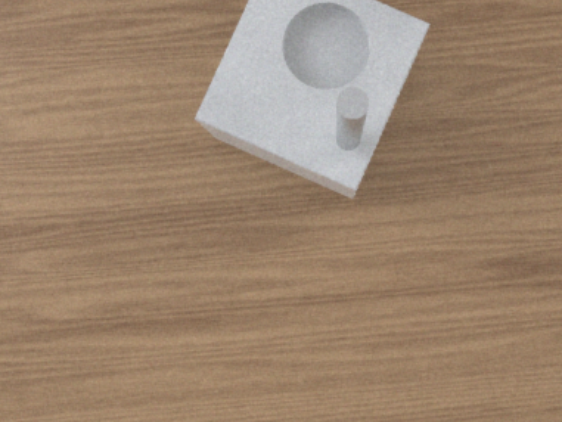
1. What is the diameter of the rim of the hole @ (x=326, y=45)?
30 mm
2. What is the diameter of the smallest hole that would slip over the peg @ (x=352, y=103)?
8 mm
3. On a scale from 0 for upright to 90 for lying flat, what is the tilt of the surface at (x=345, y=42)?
90 degrees
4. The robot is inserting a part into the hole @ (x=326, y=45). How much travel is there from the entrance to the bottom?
7 mm
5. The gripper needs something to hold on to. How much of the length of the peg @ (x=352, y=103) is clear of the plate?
68 mm
